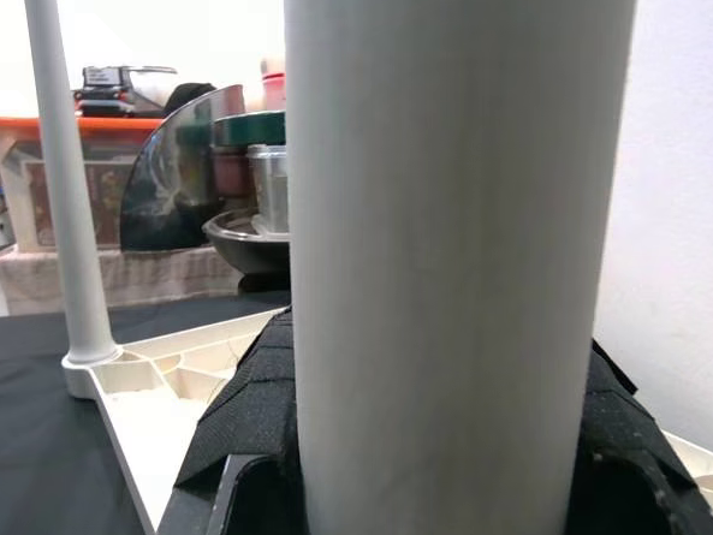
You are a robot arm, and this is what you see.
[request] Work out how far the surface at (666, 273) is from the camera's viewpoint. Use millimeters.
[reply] 438
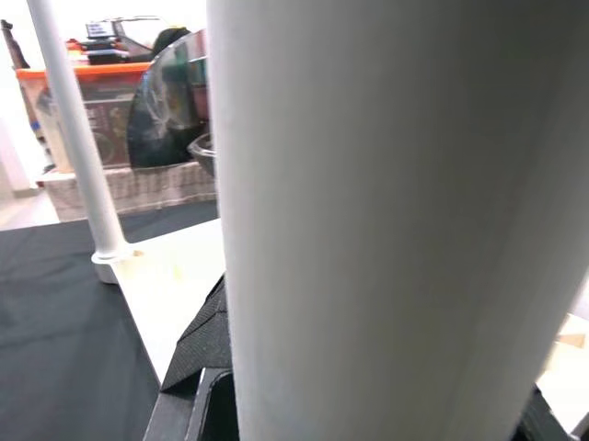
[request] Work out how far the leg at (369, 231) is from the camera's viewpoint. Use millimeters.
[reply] 42
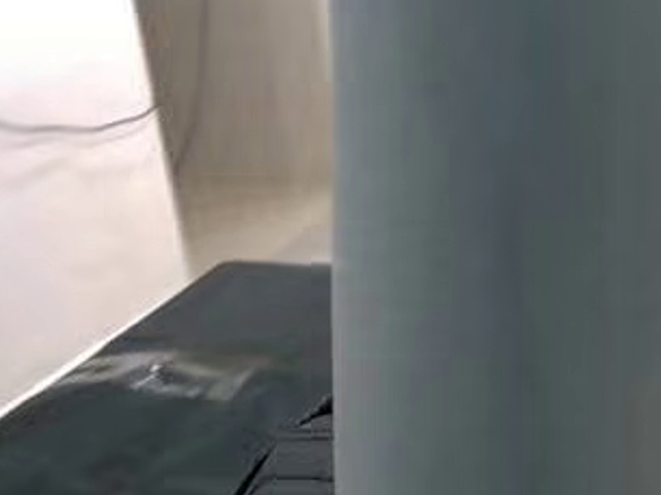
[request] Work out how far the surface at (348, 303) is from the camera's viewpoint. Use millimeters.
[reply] 59
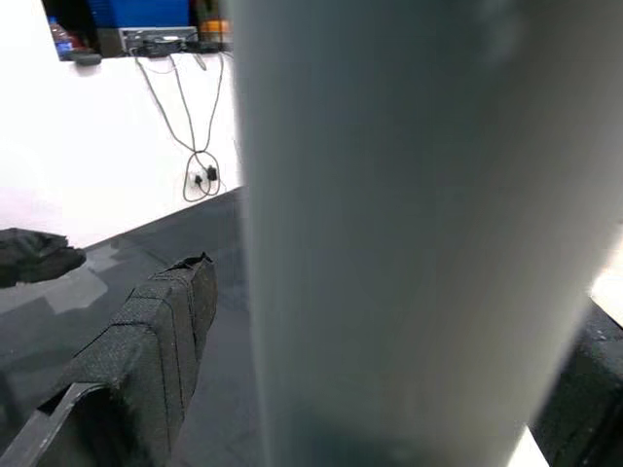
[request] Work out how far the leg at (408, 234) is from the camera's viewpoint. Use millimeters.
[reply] 43
